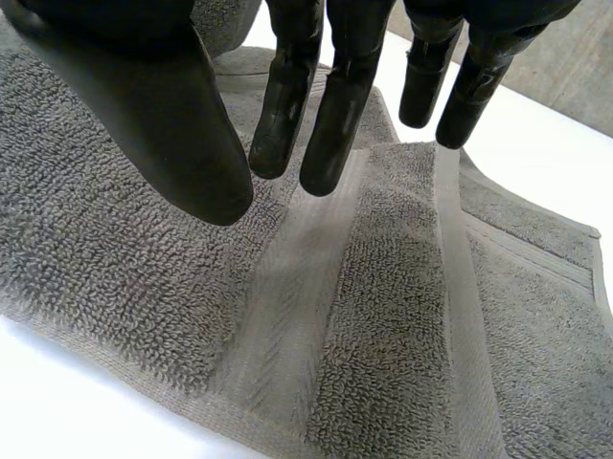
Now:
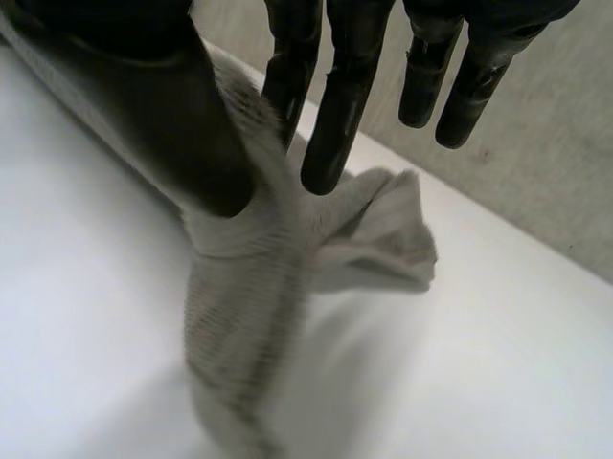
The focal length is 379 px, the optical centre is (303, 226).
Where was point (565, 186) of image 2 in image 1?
out of view
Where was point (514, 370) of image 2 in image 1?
out of view
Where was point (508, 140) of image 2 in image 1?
out of view
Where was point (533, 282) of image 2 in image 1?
out of view
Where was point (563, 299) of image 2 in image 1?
out of view
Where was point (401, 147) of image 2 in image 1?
[600, 120]
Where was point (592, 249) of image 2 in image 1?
out of view
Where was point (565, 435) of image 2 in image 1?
out of view
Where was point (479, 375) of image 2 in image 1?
out of view
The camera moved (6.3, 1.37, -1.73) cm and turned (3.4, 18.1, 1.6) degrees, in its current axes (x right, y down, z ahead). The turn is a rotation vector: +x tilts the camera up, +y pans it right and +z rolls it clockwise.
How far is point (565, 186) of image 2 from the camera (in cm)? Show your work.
In image 1: out of view, so can't triangulate
Depth by eye ≈ 57.1 cm
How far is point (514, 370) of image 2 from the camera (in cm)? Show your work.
In image 1: out of view, so can't triangulate
Depth by eye ≈ 36.3 cm
